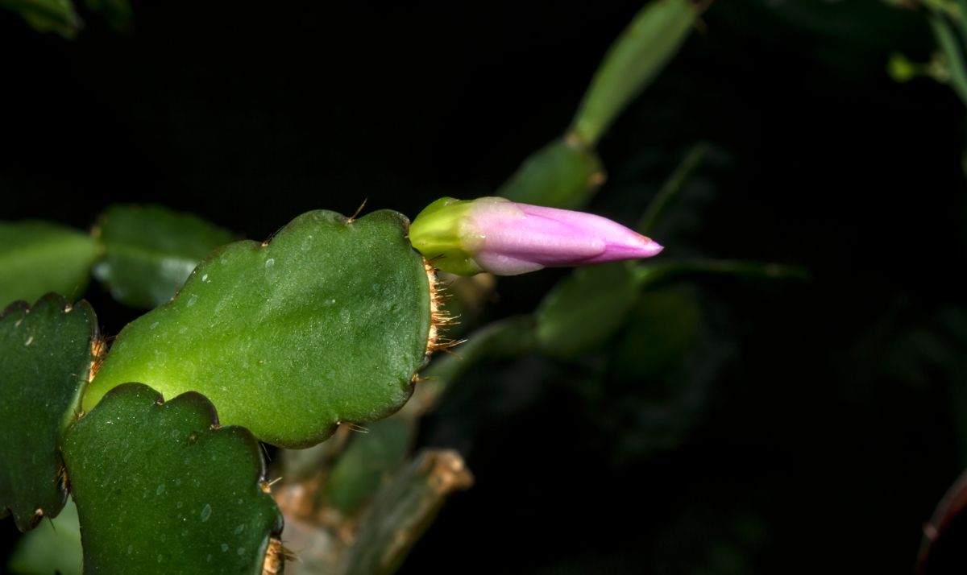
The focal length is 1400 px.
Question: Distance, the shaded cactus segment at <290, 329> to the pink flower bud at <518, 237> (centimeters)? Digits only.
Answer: 2.8

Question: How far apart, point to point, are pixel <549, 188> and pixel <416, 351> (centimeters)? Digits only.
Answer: 8.9

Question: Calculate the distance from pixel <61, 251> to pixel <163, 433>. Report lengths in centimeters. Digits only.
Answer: 7.0

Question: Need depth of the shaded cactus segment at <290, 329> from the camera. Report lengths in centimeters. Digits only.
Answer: 16.1

